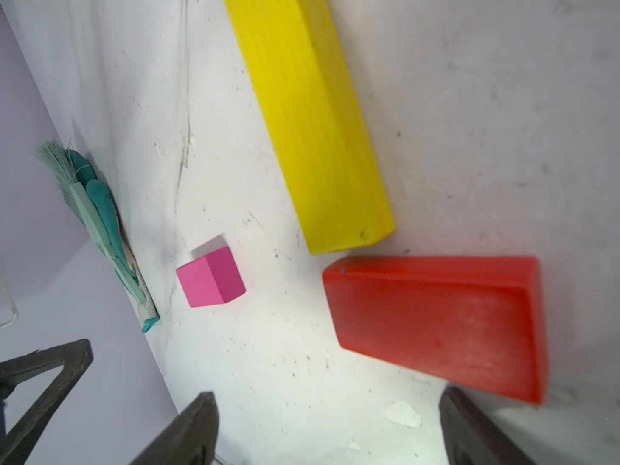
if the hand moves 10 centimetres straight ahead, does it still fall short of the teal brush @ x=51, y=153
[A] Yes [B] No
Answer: [A]
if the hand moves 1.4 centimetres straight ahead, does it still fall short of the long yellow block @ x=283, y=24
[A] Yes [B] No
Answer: [A]
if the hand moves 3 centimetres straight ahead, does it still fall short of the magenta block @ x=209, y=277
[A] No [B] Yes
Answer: [B]
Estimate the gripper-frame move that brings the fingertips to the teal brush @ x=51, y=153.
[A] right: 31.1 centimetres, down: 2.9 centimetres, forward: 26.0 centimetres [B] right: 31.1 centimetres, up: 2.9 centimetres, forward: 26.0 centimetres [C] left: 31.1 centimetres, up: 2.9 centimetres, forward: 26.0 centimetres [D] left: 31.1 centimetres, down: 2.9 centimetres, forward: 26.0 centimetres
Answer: [C]
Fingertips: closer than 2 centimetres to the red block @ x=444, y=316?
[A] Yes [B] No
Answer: [B]
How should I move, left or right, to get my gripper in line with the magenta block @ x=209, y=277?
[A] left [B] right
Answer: [A]
